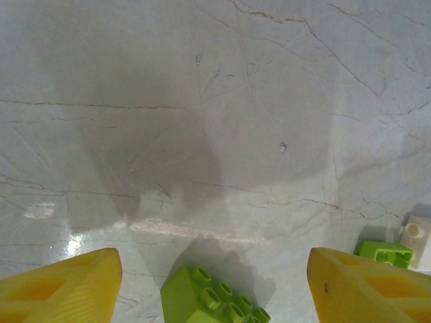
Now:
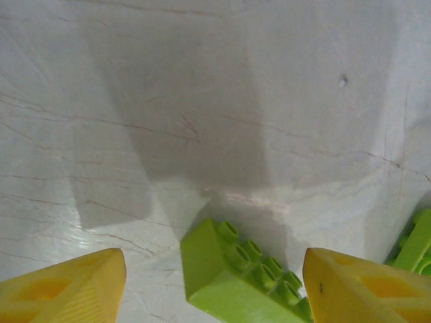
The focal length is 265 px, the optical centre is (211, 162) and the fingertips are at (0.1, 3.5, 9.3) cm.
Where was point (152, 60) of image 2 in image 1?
[131, 143]
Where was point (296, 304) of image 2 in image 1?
out of view
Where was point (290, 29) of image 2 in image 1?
[237, 114]
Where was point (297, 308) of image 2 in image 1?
out of view
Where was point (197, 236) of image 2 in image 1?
[175, 282]
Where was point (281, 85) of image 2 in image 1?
[234, 154]
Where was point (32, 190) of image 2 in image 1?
[29, 255]
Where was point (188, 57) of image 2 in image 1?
[160, 139]
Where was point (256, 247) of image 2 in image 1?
[226, 288]
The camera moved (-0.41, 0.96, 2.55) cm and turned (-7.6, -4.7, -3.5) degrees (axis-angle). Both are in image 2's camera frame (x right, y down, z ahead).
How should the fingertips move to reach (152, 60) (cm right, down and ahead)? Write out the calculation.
In image 1: (131, 143)
Lens distortion: small
Without the rotation = (131, 143) rotated by (7.6, 4.7, 3.5) degrees = (155, 104)
Disparity in y = 104 - 60 = 44 px
Pixels from centre = 104 - 162 = -58 px
Depth = (focal length * move down - pixels from centre * move ahead) / disparity = (265 * 0.96 - (-58) * 2.55) / 44 = (254.4 - (-147.9)) / 44 = 402.3 / 44 = 9.1 cm
Right of the camera = (x - centre x) * depth / focal length = (152 - 211) * 9.1 / 265 = -2.0 cm
Down from the camera = (y - centre y) * depth / focal length = (60 - 162) * 9.1 / 265 = -3.5 cm
Offset = (right, down, depth) - fingertips = (-2.0, -3.5, 9.1) - (0.1, 3.5, 9.3) = (-2.1, -7.0, -0.2) cm
Between the fingers? no
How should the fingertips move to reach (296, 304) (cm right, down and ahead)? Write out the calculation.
In image 1: out of view, so can't triangulate
Depth: about 11.3 cm
Right of the camera = (x - centre x) * depth / focal length = (296 - 211) * 11.3 / 265 = 3.6 cm
Down from the camera = (y - centre y) * depth / focal length = (304 - 162) * 11.3 / 265 = 6.1 cm
Offset = (right, down, depth) - fingertips = (3.6, 6.1, 11.3) - (0.1, 3.5, 9.3) = (3.5, 2.6, 2.0) cm
Between the fingers? no
